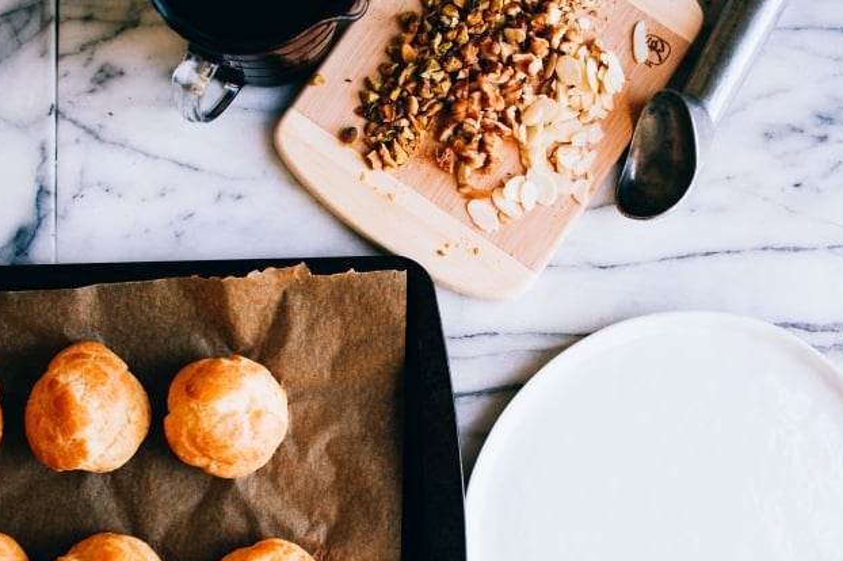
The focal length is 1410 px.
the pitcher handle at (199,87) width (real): 3.2 cm
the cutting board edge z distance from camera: 73.2 cm
